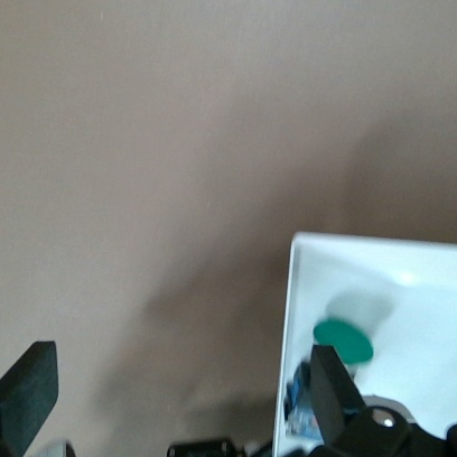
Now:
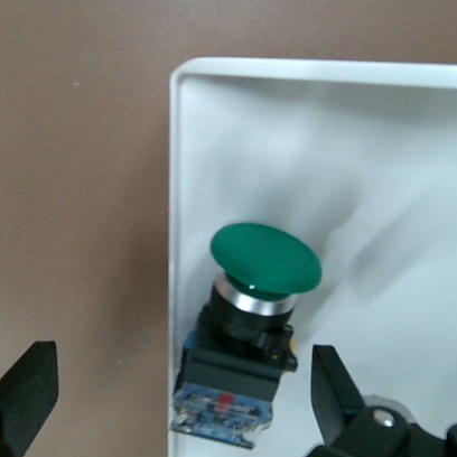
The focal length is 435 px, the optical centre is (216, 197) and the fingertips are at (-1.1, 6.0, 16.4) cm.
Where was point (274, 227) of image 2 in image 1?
[348, 323]
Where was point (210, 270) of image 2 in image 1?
[311, 340]
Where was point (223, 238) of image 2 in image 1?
[320, 329]
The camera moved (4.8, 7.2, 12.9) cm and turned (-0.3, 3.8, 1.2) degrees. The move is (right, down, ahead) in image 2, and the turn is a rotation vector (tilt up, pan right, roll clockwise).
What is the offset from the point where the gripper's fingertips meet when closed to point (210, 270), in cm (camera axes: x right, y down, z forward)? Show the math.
In image 1: (311, 340)
Lens distortion: small
With the camera's turn undone = (311, 340) rotated by (0.3, -3.8, -1.2) degrees = (284, 334)
Parallax in x = 284 - 210 = 74 px
Pixels from centre = 284 - 216 = 68 px
Depth = (focal length × move right - pixels from centre × move ahead) / parallax = (435 × 4.8 - 68 × 12.9) / 74 = (2088 - 877.2) / 74 = 1210.8 / 74 = 16.4 cm
Right of the camera = (x - centre x) × depth / focal length = (210 - 216) × 16.4 / 435 = -0.2 cm
Down from the camera = (y - centre y) × depth / focal length = (270 - 197) × 16.4 / 435 = 2.8 cm
Offset = (right, down, depth) - fingertips = (-0.2, 2.8, 16.4) - (-1.1, 6.0, 16.4) = (0.9, -3.2, 0.0) cm
Between the fingers? no
